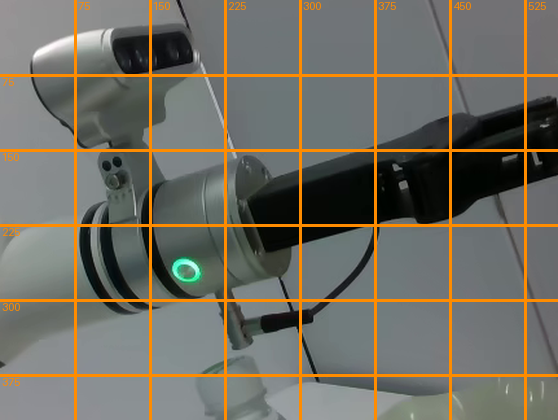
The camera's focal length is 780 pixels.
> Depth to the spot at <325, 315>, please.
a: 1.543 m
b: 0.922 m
b
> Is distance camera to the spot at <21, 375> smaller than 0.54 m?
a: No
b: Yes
a
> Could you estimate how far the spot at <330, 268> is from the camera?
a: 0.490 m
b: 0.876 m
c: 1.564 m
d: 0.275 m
b
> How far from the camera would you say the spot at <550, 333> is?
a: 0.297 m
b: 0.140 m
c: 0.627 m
c
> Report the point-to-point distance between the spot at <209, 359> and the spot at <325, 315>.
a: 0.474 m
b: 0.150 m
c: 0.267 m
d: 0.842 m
b
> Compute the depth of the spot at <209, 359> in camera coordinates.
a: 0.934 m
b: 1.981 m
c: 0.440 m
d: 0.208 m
a
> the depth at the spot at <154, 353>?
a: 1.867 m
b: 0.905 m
b
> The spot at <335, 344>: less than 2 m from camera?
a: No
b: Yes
b
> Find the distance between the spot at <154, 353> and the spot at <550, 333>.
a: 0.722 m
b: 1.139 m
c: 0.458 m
c
